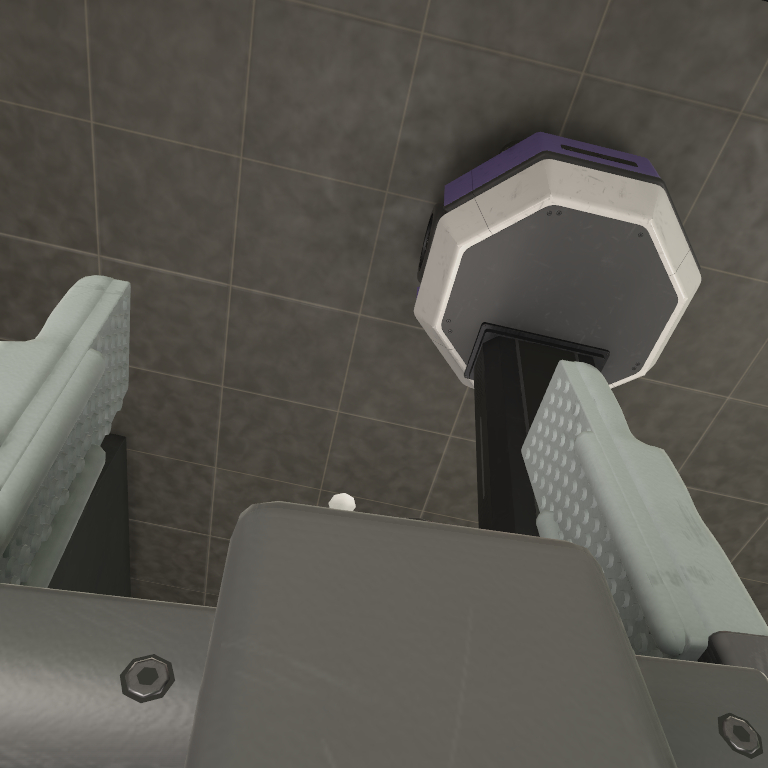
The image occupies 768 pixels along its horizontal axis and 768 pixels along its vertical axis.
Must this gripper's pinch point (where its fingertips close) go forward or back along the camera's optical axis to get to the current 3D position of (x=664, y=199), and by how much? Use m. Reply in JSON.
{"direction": "forward", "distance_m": 1.004}

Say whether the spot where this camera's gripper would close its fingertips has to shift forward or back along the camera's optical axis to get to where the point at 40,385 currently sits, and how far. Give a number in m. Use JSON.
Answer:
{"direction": "back", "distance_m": 0.049}

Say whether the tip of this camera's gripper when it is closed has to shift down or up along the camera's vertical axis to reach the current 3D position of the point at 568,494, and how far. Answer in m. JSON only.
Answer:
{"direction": "down", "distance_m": 0.025}

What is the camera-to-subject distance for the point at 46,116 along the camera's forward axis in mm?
1366

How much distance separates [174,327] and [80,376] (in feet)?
5.27

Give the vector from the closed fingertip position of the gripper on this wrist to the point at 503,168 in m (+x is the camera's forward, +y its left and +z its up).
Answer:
(1.053, -0.220, 0.378)

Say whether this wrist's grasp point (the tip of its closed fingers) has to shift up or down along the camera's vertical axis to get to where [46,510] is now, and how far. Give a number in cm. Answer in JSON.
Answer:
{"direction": "down", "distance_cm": 2.3}

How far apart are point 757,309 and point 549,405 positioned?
1.55 meters

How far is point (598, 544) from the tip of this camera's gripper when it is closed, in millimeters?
67

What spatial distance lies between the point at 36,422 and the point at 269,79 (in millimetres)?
1328

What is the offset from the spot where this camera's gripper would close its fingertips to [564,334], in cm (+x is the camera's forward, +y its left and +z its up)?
(112.0, -34.5, 9.0)

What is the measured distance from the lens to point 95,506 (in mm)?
1751

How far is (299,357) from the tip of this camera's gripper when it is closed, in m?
1.53

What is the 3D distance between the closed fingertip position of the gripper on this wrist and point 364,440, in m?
1.67

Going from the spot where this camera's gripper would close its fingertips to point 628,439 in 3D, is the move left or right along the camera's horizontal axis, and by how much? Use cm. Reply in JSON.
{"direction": "right", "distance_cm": 5.7}

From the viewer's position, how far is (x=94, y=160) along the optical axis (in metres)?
1.41

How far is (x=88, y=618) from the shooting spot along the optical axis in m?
0.07

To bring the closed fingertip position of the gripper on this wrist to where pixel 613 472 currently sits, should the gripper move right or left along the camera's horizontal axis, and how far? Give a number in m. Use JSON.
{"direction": "right", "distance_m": 0.051}

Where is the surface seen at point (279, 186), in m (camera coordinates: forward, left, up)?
(1.412, 0.215, 0.406)

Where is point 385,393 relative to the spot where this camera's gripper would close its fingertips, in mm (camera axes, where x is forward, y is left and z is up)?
(1558, -13, -26)
